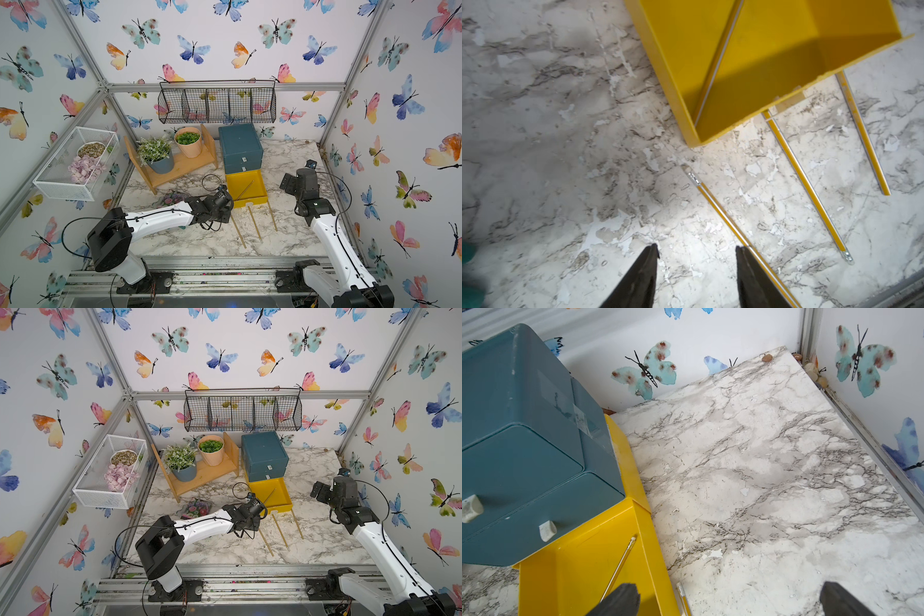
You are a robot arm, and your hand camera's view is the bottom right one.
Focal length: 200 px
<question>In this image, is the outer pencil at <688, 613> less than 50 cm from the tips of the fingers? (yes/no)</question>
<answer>yes</answer>
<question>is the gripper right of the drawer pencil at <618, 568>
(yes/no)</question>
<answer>yes</answer>
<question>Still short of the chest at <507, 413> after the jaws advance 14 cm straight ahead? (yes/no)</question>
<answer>no</answer>
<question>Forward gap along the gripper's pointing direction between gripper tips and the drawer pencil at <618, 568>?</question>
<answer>16.5 cm</answer>
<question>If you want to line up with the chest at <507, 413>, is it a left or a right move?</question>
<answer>left</answer>
